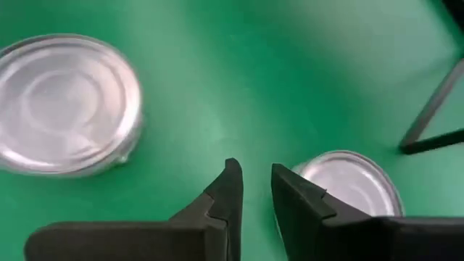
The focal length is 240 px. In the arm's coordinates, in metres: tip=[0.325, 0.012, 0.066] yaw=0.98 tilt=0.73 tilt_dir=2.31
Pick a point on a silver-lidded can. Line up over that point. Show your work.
Silver-lidded can: at (71, 95)
Where the gripper would land: (230, 188)
Offset right in the picture ≈ -0.102 m
Offset up in the picture ≈ 0.048 m
Picture right, in the arm's axes = (cos(yaw), sin(yaw)) = (cos(0.98), sin(0.98)) = (0.557, 0.830)
Picture up, in the arm's axes = (-sin(yaw), cos(yaw)) = (-0.830, 0.557)
Move = offset right × picture right + offset up × picture up = -0.102 × (0.557, 0.830) + 0.048 × (-0.830, 0.557) = (-0.097, -0.058) m
Target = tip + move = (0.325, 0.012) + (-0.097, -0.058) = (0.228, -0.046) m
Length of the move = √((-0.097)² + (-0.058)²) = 0.113 m
Lined up already (within 0.02 m)? 0.113 ≥ 0.02, so no
